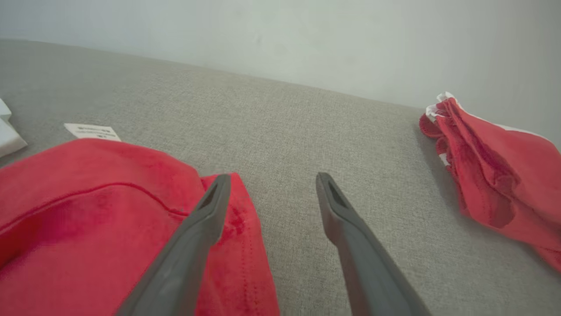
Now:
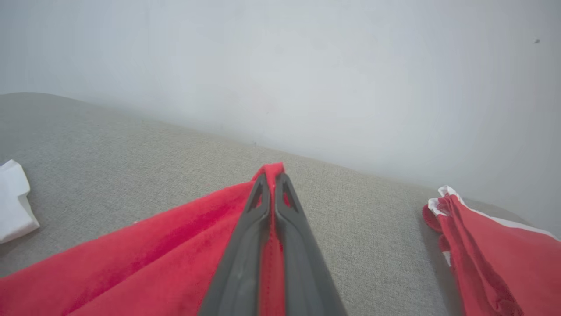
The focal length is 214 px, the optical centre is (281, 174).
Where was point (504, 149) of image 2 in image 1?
[502, 72]
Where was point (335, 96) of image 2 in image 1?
[329, 18]
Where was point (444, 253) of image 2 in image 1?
[440, 156]
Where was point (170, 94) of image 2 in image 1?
[149, 30]
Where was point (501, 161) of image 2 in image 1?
[498, 85]
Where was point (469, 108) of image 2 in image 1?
[469, 25]
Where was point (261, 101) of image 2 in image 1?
[250, 29]
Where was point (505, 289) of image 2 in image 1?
[502, 163]
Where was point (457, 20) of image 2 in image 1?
out of view
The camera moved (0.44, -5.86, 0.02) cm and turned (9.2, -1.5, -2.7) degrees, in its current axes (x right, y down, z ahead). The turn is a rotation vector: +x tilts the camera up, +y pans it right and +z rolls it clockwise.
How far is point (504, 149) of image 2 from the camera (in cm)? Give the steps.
Same point in image 1: (502, 72)
Lens distortion: too large to triangulate
Estimated depth ≈ 36.6 cm
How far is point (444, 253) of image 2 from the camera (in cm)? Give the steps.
Same point in image 1: (440, 156)
Lens distortion: small
Without the rotation = (440, 156) rotated by (-9.2, 1.5, 2.7) degrees = (449, 198)
Disparity in y = 198 − 253 = -55 px
Pixels from centre = 198 − 174 = 24 px
Depth = (focal length × move down − pixels from centre × move ahead) / disparity = (214 × (-5.86) − 24 × 0.02) / (-55) = (-1254.04 − 0.48) / (-55) = -1254.52 / (-55) = 22.8 cm
